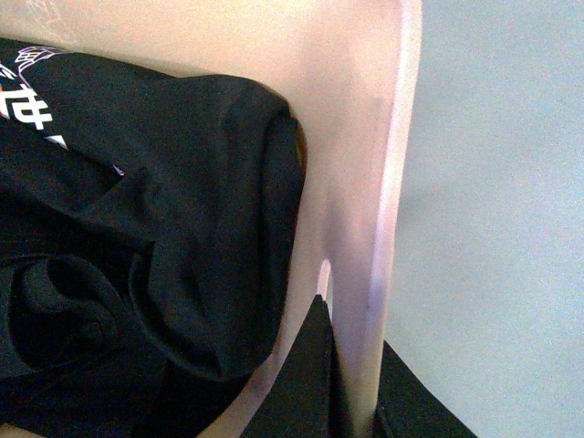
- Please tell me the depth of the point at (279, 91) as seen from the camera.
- about 18.8 cm
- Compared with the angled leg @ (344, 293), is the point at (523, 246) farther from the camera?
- There isn't an angled leg in this view.
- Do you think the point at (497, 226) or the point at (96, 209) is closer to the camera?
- the point at (96, 209)
